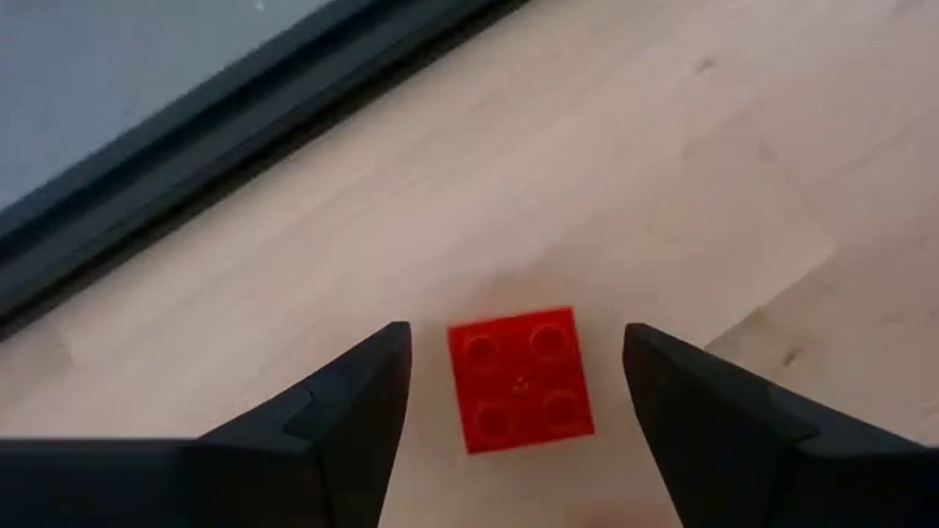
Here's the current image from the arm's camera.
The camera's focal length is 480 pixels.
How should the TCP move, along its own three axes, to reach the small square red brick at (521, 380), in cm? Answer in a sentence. The fingertips need to go 0.1 centimetres right, 0.6 centimetres down and 0.2 centimetres back.
